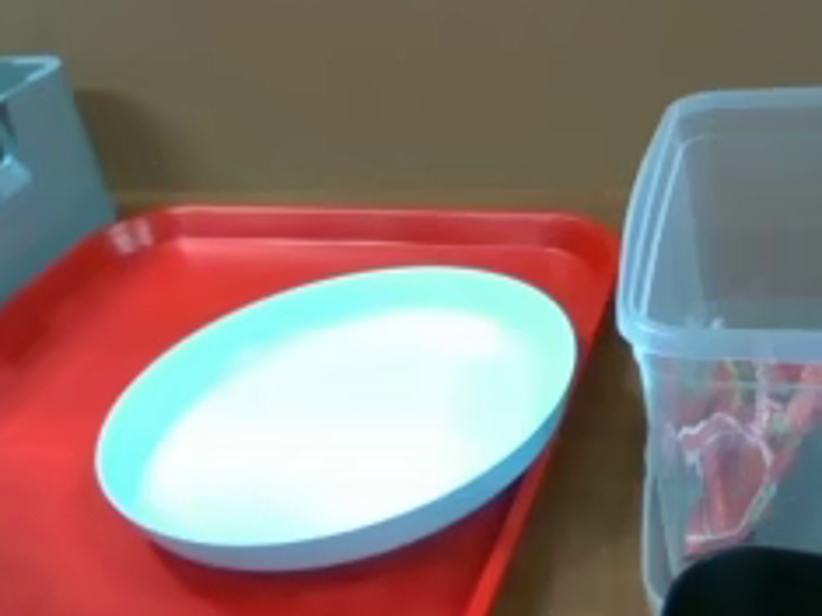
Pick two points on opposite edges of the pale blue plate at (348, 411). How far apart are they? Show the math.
Actual span ~ 18.7 cm
Edge pixels: (108, 497), (576, 341)
Span in pixels = sqrt((576 - 108)**2 + (497 - 341)**2) = 493 px
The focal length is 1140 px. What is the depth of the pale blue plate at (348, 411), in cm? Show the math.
Distance from the camera = focal length * actual span / span in pixels = 1140 * 18.7 / 493 = 43.2 cm
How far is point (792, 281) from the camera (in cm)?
45.7
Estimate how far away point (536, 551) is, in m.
0.38
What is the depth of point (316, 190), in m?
0.67
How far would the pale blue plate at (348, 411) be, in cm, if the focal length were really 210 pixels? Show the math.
Distance from the camera = focal length * actual span / span in pixels = 210 * 18.7 / 493 = 8.0 cm
